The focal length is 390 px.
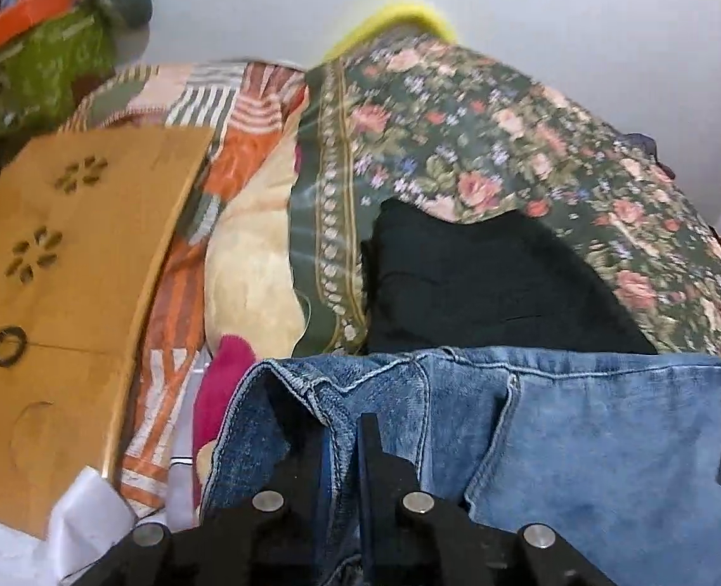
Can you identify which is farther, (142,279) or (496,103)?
(496,103)

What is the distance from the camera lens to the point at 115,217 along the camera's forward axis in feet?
1.177

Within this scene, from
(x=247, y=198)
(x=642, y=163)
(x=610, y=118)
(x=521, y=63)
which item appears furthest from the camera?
(x=610, y=118)

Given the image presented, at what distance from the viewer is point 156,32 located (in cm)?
99.9

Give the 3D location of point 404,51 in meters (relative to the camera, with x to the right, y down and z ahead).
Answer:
(0.070, -0.368, 0.506)

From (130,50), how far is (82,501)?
147.8 cm

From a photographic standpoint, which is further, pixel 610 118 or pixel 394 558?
pixel 610 118

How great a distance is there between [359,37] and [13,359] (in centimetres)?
129.0

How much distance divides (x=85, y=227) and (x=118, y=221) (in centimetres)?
4.1

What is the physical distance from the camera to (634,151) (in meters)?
0.540

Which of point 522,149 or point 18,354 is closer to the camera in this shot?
point 18,354

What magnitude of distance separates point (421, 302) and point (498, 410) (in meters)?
0.119

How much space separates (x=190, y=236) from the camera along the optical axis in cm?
42.9

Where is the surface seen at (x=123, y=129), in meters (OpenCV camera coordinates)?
(-0.343, -0.252, 0.462)

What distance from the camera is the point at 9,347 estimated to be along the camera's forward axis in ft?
0.813

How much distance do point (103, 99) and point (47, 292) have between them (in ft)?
1.668

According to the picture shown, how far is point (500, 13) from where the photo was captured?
3.347ft

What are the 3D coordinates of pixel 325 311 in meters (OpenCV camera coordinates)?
(-0.026, 0.013, 0.286)

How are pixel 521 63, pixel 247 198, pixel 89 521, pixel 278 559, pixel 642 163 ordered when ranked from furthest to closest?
1. pixel 521 63
2. pixel 642 163
3. pixel 247 198
4. pixel 89 521
5. pixel 278 559

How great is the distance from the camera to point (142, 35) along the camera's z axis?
3.254 feet

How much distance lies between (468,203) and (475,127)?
125 millimetres

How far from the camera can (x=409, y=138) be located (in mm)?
439

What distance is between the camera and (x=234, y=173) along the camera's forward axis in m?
0.556
